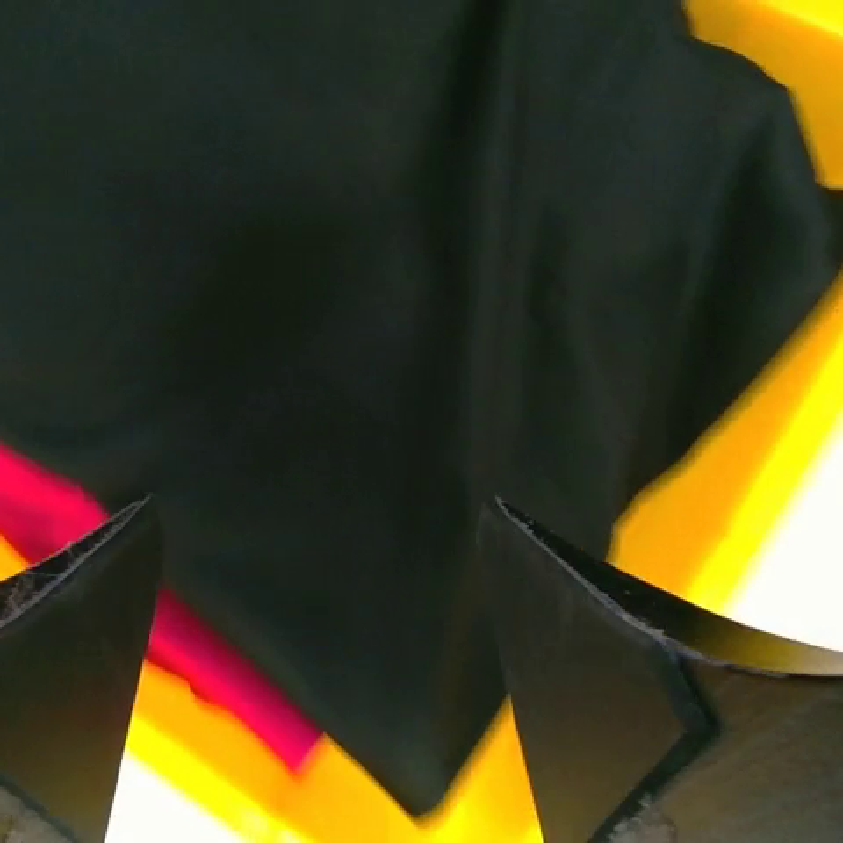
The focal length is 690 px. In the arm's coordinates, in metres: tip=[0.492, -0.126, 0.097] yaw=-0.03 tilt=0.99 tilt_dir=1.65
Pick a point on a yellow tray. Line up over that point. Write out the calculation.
Yellow tray: pixel (694, 531)
Spot straight below the gripper: (338, 516)
Error right in the image ≈ 0.086 m
Error up in the image ≈ -0.004 m
Image right, in the arm's axes = (cos(yaw), sin(yaw)) = (cos(-0.03), sin(-0.03)) = (1.000, -0.030)
Image up, in the arm's axes = (-sin(yaw), cos(yaw)) = (0.030, 1.000)
Move = error right * image right + error up * image up = 0.086 * (1.000, -0.030) + (-0.004) * (0.030, 1.000) = (0.086, -0.007) m
Goal = tip + move = (0.492, -0.126) + (0.086, -0.007) = (0.578, -0.133) m
Distance to move = sqrt(0.086^2 + (-0.007)^2) = 0.086 m
Already lined up (within 0.02 m)? 0.086 >= 0.02, so no
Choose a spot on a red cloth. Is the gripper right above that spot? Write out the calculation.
Red cloth: pixel (32, 504)
Spot straight below the gripper: (338, 516)
Error right in the image ≈ -0.089 m
Error up in the image ≈ 0.002 m
Image right, in the arm's axes = (cos(yaw), sin(yaw)) = (cos(-0.03), sin(-0.03)) = (1.000, -0.030)
Image up, in the arm's axes = (-sin(yaw), cos(yaw)) = (0.030, 1.000)
Move = error right * image right + error up * image up = -0.089 * (1.000, -0.030) + 0.002 * (0.030, 1.000) = (-0.089, 0.005) m
Goal = tip + move = (0.492, -0.126) + (-0.089, 0.005) = (0.403, -0.121) m
Distance to move = sqrt((-0.089)^2 + 0.005^2) = 0.089 m
Lined up (within 0.02 m)? 0.089 >= 0.02, so no
